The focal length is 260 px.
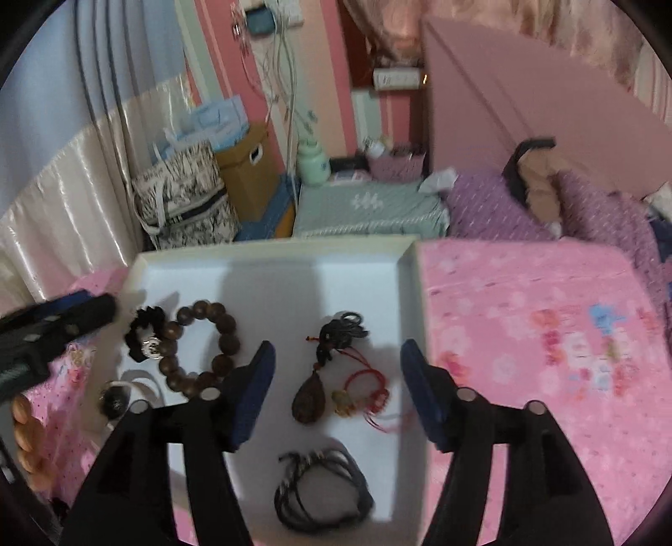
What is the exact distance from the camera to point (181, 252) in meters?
0.251

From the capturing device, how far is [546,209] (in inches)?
21.53

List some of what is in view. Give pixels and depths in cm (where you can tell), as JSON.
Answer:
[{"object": "cardboard box", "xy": [252, 168], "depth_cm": 72.4}, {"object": "orange bead bracelet", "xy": [168, 348]}, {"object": "black cord bracelet", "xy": [323, 491]}, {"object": "white box lid", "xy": [269, 252], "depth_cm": 23.7}, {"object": "red string charm", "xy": [365, 390]}]

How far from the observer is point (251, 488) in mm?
136

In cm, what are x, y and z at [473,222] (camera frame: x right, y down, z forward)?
(35.5, -13.8, 59.7)

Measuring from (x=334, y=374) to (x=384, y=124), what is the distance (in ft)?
2.829

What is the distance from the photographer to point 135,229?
0.505m

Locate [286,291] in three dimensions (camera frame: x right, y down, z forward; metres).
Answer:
(-0.046, 0.014, 0.234)

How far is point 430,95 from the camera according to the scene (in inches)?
22.76

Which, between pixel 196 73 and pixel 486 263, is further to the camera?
pixel 196 73

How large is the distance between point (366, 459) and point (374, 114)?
0.917m

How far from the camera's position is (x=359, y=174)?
87.2cm

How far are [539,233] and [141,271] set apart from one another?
849 mm

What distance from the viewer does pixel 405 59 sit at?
0.581 meters

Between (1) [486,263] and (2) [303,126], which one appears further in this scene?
(2) [303,126]

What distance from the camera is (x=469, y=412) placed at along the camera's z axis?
64 mm

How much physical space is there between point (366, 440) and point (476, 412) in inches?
4.58

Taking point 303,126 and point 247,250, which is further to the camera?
point 303,126
